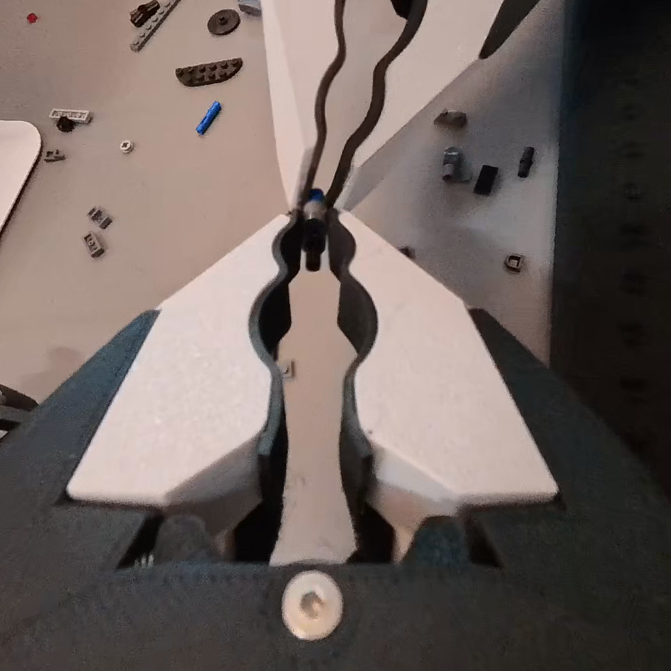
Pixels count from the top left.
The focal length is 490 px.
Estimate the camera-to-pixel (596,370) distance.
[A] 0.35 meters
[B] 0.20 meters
[B]
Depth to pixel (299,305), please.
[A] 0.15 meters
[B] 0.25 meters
[B]
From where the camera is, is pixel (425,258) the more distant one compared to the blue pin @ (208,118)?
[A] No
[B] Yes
[A]
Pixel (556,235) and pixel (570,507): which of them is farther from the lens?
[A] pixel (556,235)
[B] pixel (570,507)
[A]
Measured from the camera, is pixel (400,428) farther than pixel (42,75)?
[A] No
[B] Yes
[A]
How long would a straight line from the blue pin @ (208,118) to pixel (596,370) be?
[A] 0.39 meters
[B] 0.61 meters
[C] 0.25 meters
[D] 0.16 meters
[C]
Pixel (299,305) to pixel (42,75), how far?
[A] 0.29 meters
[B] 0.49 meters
[A]
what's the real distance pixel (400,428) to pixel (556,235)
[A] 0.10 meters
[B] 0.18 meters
[B]
